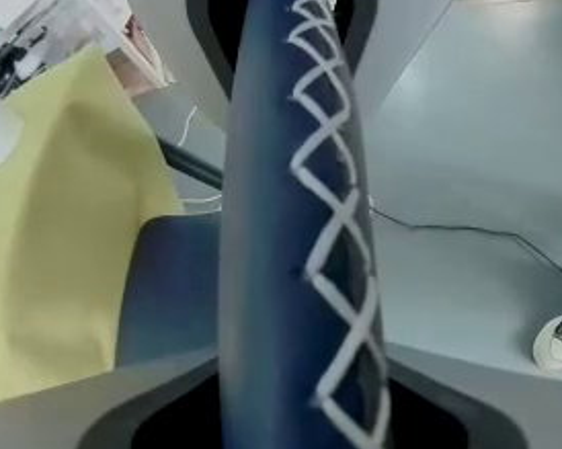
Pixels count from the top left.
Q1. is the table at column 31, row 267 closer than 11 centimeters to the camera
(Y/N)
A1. N

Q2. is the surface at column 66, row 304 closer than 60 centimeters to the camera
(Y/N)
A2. Y

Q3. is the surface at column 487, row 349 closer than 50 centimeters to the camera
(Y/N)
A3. N

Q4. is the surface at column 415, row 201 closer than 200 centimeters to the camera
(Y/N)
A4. Y

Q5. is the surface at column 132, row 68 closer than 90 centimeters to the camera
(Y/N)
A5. N

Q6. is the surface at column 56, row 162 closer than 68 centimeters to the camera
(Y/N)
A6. Y

